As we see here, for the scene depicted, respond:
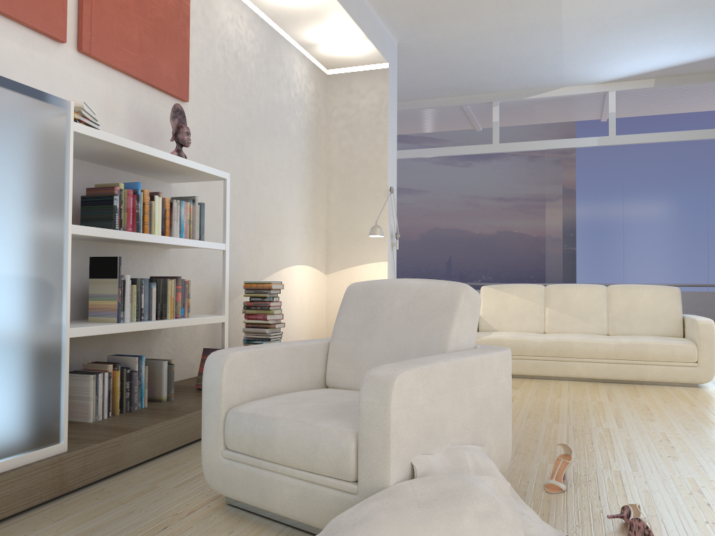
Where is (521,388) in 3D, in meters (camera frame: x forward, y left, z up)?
(5.04, -1.33, -0.98)

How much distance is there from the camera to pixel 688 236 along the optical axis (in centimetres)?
801

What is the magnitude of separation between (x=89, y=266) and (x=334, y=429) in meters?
2.14

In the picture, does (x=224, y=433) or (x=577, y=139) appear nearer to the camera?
(x=224, y=433)

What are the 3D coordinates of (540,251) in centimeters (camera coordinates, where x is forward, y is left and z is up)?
(1501, -444, 40)

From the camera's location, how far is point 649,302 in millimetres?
5810

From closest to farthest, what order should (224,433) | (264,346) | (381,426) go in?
(381,426)
(224,433)
(264,346)

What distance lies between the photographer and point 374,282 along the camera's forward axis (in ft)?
9.06

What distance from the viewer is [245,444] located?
7.30 ft

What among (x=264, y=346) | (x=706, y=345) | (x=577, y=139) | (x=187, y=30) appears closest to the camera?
(x=264, y=346)

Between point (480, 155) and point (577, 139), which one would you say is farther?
point (480, 155)

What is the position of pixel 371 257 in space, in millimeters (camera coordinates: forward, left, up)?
(6677, -147, 117)

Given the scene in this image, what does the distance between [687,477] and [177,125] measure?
3.34 m

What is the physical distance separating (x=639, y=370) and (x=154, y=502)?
14.1ft

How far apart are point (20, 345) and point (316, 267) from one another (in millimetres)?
4427

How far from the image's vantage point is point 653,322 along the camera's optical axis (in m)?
5.74

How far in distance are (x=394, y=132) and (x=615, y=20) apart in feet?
8.30

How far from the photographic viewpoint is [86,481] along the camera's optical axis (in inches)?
98.8

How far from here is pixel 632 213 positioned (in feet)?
27.0

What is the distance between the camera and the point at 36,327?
2.32 m

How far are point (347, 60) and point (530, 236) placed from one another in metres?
9.45

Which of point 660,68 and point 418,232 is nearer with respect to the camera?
point 660,68

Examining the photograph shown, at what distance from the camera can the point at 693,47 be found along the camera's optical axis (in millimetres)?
7085
